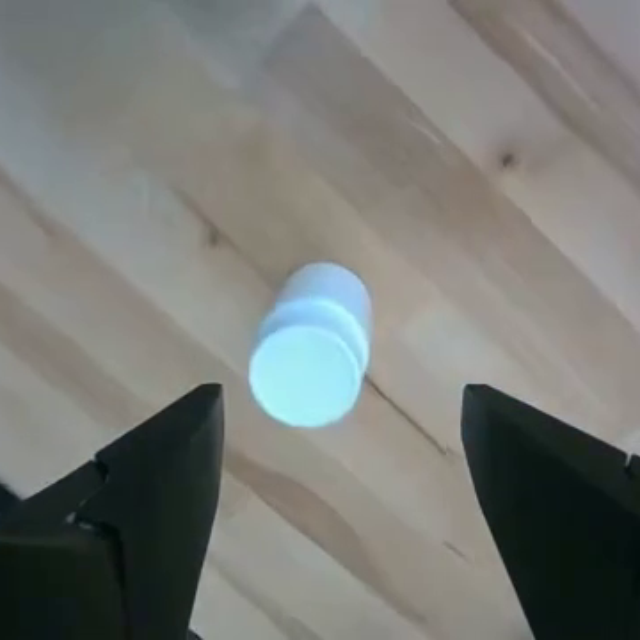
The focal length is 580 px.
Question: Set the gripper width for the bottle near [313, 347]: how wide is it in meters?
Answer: Around 0.036 m, I'd say.

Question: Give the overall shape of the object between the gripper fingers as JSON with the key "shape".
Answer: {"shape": "cylindrical"}

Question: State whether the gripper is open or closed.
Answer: The gripper is open.

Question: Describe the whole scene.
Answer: A small white container with a pale, bluish-white top sits on a light wooden surface with diagonal boards and a few dark knots. Two black gripper fingers reach in from the lower left and lower right corners. Nothing else is on the visible part of the surface.

